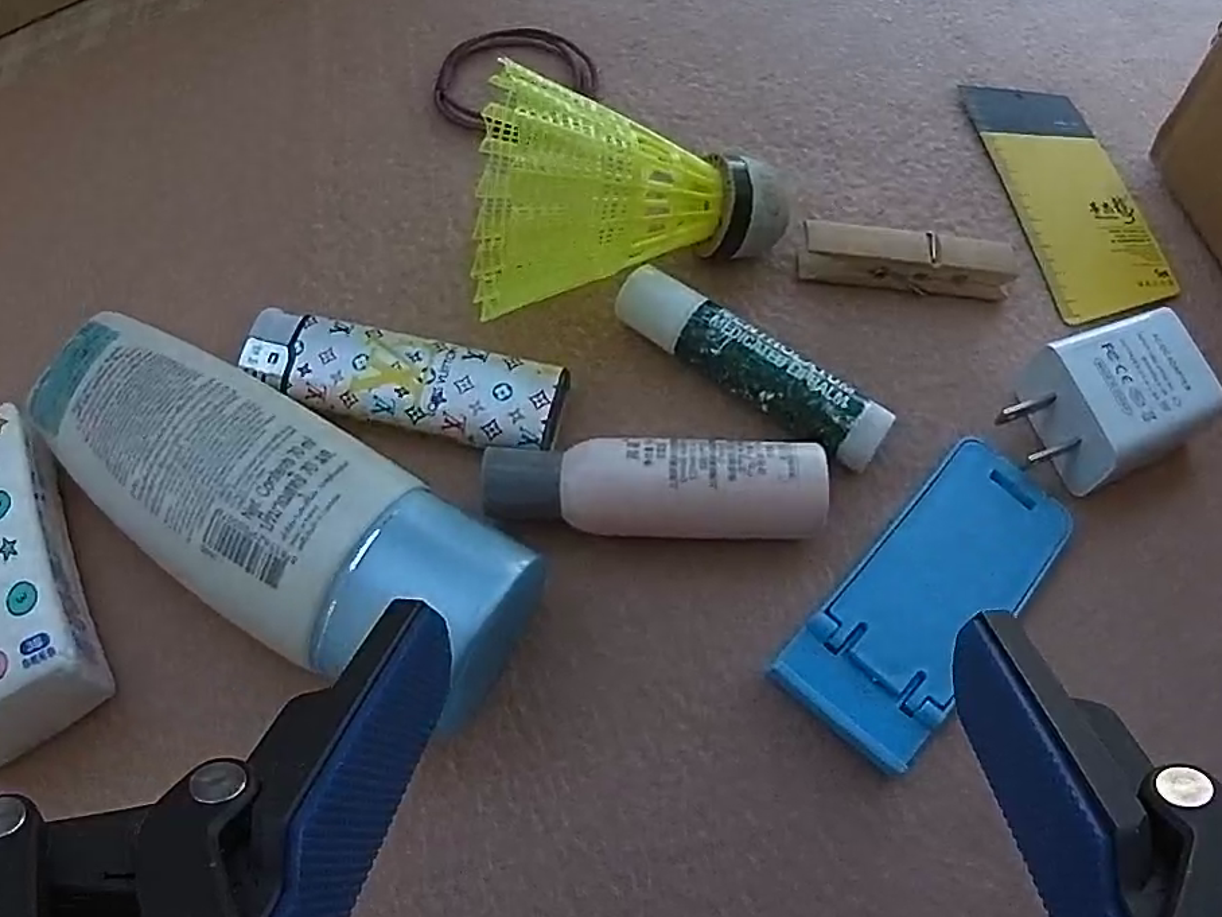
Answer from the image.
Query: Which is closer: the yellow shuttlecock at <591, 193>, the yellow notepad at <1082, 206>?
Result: The yellow shuttlecock.
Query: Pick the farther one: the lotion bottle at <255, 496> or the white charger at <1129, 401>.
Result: The white charger.
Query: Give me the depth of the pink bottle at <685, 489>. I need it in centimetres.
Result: About 16.5 cm.
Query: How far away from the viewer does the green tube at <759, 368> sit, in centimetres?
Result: About 18.6 cm.
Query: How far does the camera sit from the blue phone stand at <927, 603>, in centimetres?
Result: About 17.2 cm.
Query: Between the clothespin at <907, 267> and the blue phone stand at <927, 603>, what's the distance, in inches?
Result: About 3.5 in.
